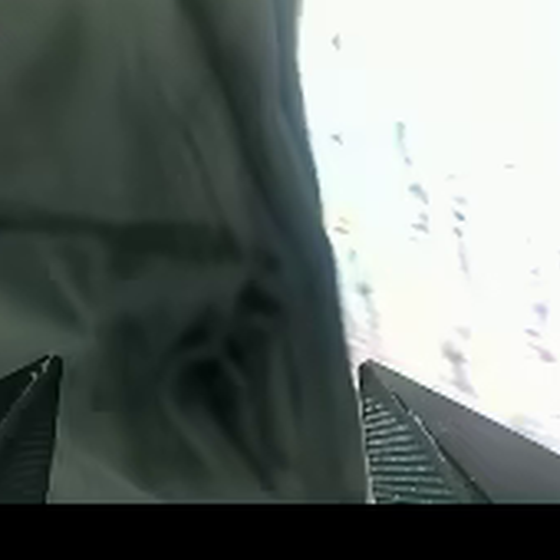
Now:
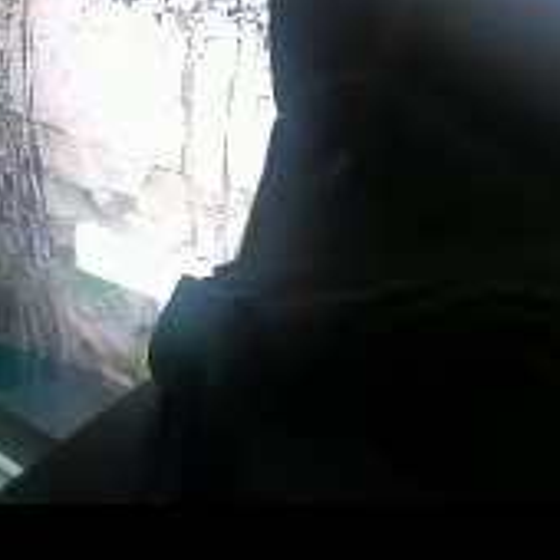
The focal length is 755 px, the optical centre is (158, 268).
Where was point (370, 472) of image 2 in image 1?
on the gripper
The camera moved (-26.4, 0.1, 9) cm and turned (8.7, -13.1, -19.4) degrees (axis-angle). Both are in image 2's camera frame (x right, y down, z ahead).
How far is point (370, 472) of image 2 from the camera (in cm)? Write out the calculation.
Same point in image 1: it moves with the camera, so can't triangulate
Estimated depth ≈ 10.9 cm
